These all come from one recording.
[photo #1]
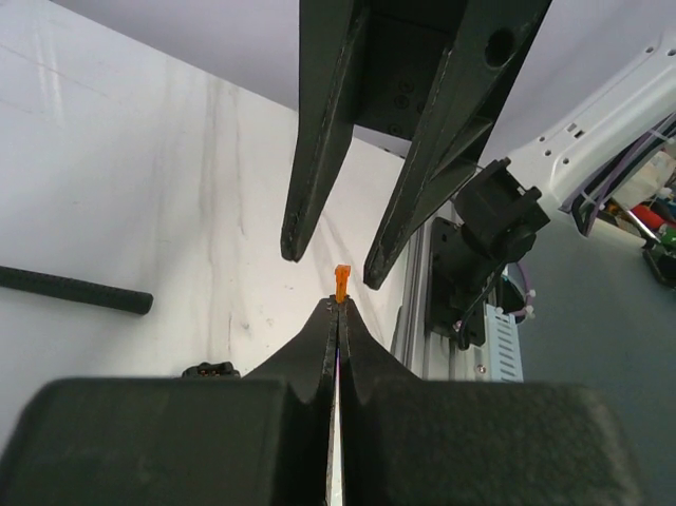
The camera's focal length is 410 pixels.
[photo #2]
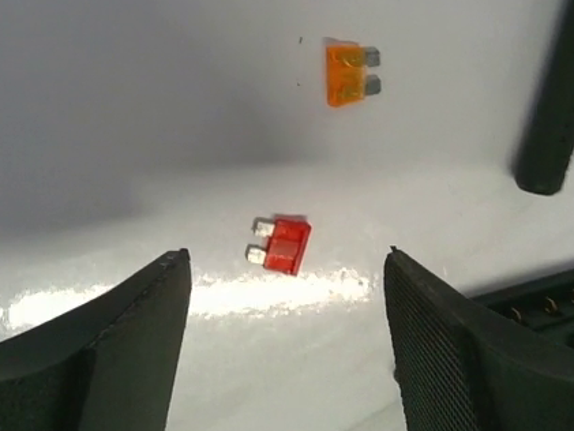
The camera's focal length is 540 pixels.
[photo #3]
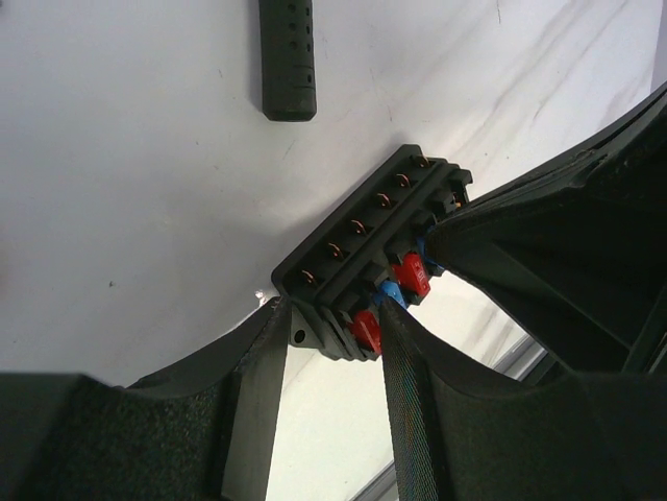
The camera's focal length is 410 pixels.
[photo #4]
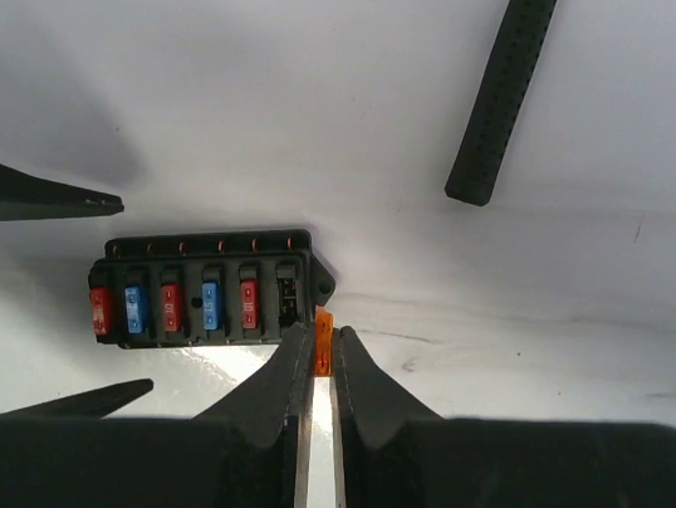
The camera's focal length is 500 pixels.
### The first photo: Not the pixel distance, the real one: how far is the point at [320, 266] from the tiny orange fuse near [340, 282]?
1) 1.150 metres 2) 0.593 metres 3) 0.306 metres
3

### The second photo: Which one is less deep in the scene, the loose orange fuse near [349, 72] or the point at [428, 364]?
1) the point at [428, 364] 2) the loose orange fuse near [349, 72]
1

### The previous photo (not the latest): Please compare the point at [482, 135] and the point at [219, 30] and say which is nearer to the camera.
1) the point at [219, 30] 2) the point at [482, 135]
1

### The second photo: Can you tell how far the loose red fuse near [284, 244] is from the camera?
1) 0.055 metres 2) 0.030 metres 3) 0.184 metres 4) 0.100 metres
3

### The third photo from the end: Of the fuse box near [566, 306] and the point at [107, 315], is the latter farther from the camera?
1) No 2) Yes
1

